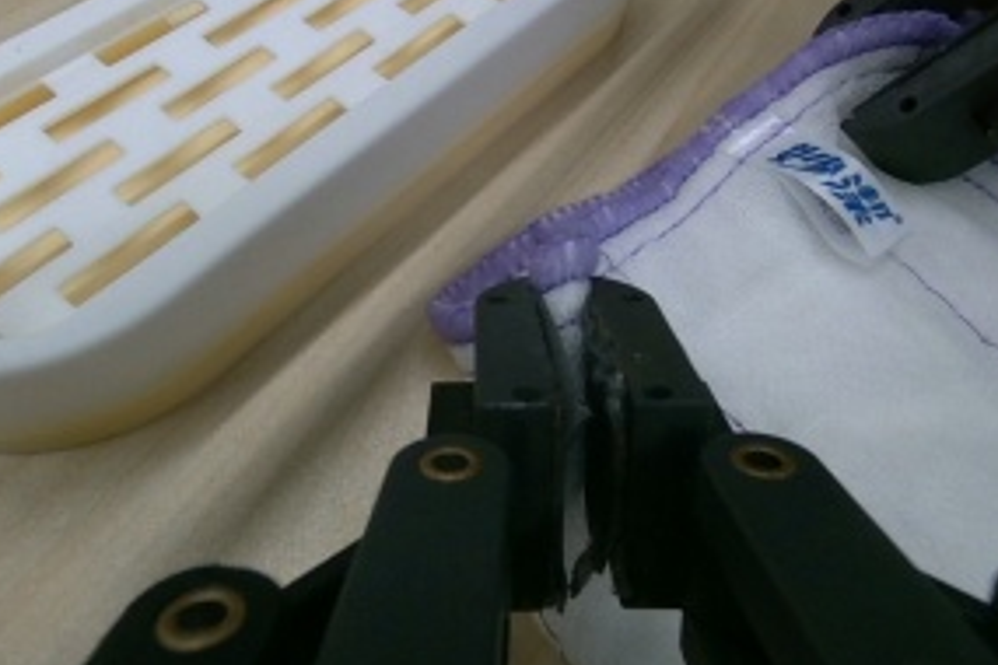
Prompt: is the cloth at (989, 362) down or up from the small white label at (835, 190) in the frame
Response: down

Prompt: Give the horizontal direction the small white label at (835, 190) has to move in to be centred in the image.
Response: left

Prompt: Given that the cloth at (989, 362) won't move, must the small white label at (835, 190) go left or right to reach it?
Response: right

Prompt: Is the small white label at (835, 190) narrow enough to fit in the gripper, which opens to 3 cm?
Response: yes

